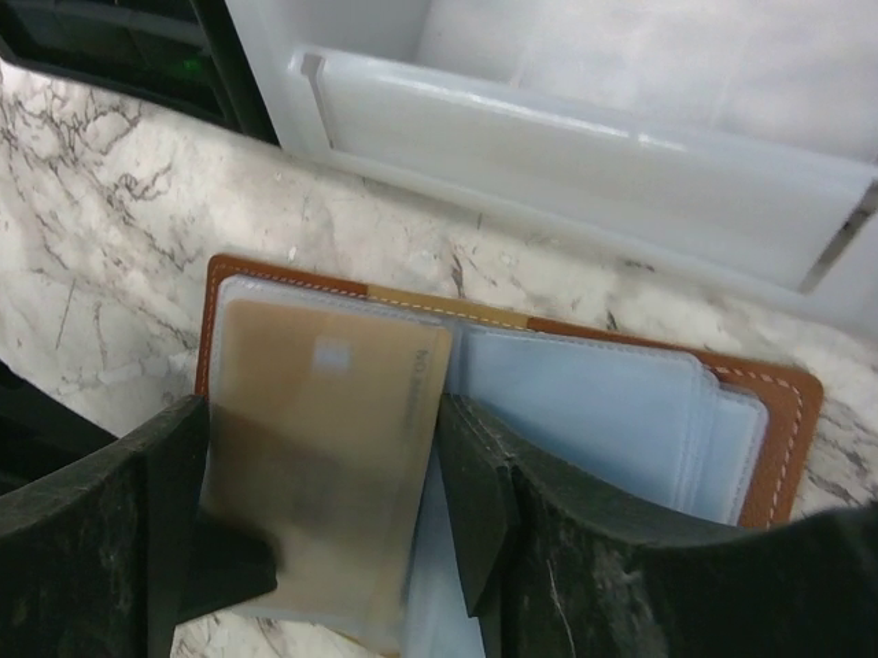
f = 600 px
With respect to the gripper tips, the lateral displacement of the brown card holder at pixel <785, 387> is 4 inches right.
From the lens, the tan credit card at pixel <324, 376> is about 6 inches away.
